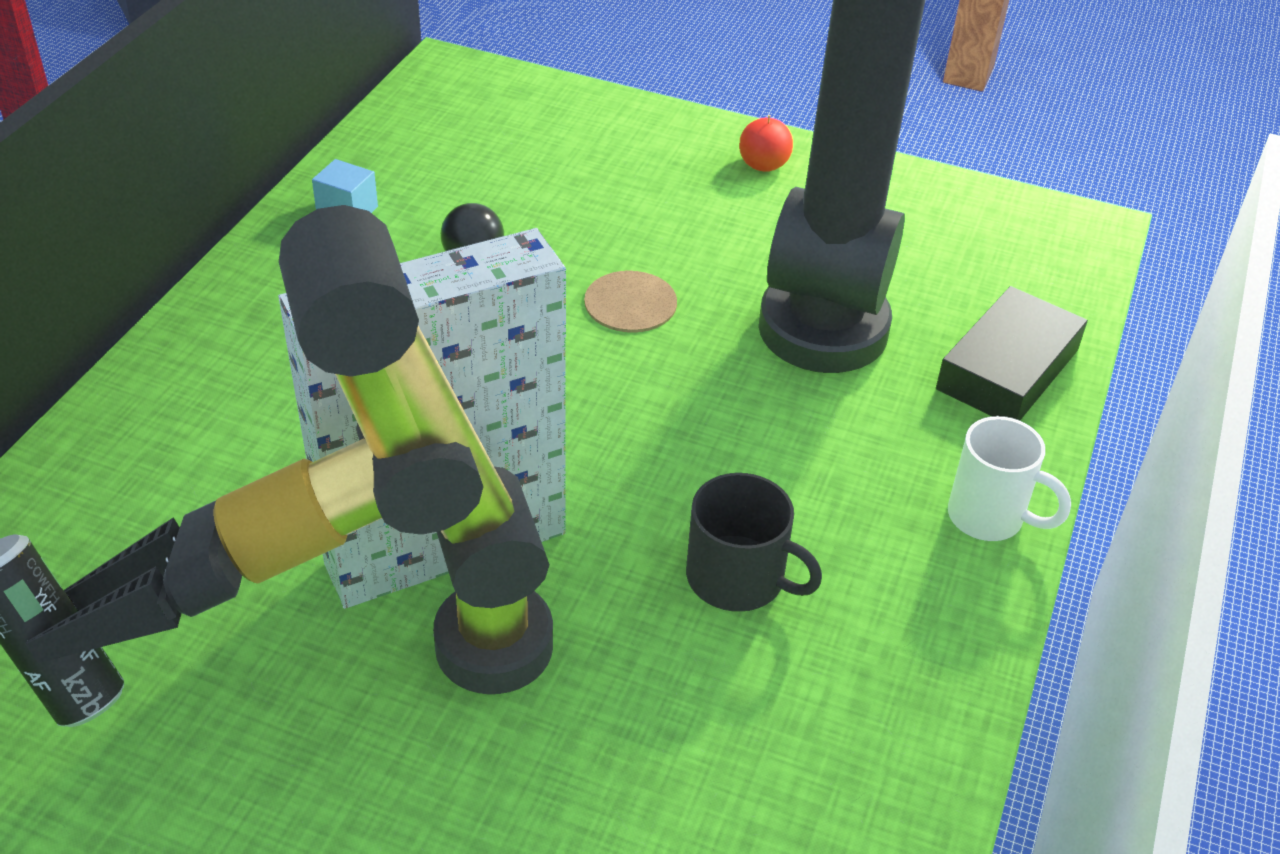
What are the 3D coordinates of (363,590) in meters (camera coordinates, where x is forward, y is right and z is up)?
(1.228, -0.229, -0.135)

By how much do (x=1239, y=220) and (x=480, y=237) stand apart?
82.6 centimetres

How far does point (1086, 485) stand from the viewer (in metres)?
2.25

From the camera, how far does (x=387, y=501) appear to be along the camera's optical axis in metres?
0.99

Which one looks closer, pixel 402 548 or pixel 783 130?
pixel 402 548

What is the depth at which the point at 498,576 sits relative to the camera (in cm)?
108.7

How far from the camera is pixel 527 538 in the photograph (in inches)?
42.31

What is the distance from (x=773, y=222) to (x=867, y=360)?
0.821 feet

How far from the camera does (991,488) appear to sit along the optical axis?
4.169 feet

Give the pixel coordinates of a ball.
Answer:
[470,226]

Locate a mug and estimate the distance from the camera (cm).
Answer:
(999, 491), 127.0 cm

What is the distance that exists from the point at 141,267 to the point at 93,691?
58.1cm

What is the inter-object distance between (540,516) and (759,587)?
0.20 meters

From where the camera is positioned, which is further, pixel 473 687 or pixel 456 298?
pixel 473 687

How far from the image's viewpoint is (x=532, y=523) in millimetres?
1100

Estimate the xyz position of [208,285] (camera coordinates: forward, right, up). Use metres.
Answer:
(1.528, -0.444, 0.146)

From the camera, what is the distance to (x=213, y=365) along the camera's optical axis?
144.1cm

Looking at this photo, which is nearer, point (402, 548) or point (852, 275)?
point (402, 548)

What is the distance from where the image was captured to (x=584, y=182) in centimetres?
168.3
